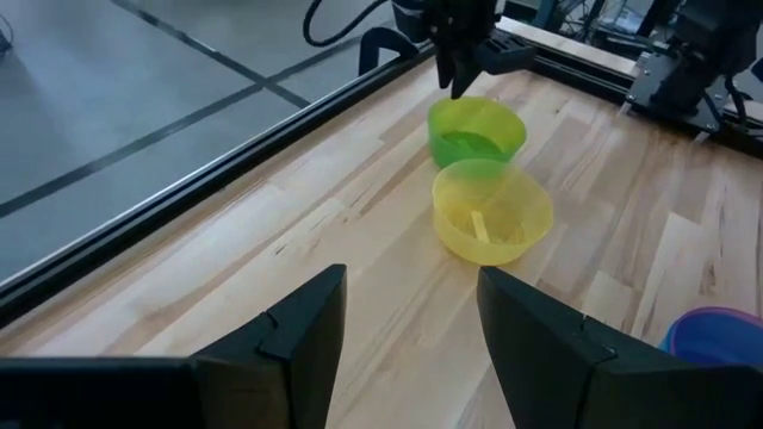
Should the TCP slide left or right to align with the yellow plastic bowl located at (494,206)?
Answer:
Right.
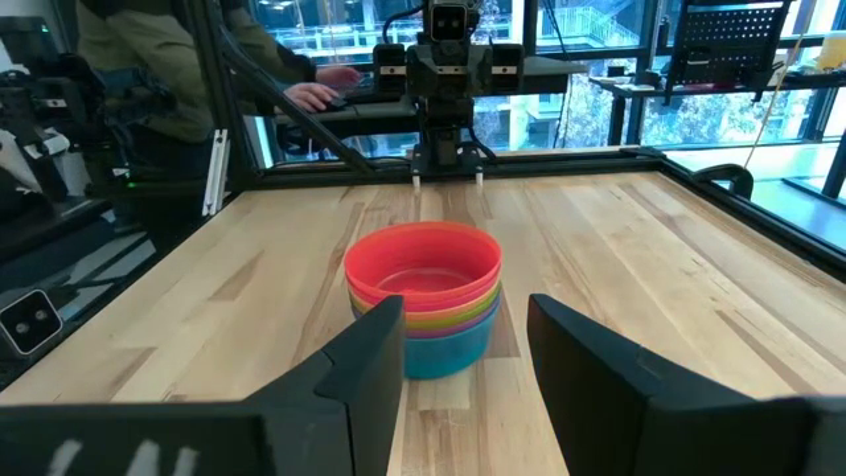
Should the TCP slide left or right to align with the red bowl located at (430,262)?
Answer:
Left.
